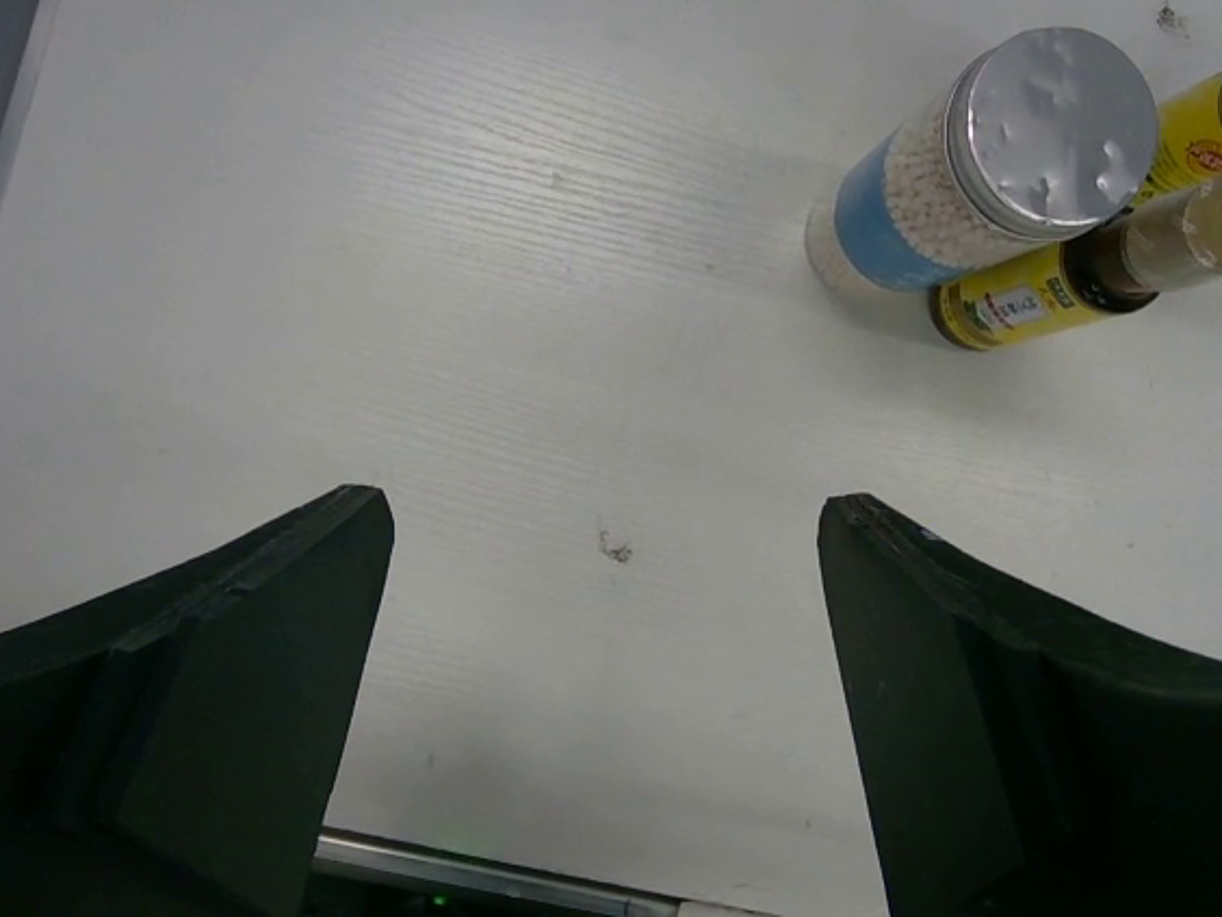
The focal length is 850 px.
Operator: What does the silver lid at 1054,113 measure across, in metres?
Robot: Approx. 0.058 m.
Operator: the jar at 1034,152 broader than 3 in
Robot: No.
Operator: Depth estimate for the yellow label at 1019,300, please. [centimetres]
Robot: Approx. 30.2 cm.
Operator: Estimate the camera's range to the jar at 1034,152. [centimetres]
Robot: Approx. 22.6 cm.
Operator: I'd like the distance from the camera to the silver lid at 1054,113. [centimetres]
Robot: Approx. 22.7 cm.
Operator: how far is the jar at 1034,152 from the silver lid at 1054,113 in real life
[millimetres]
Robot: Approx. 12 mm.
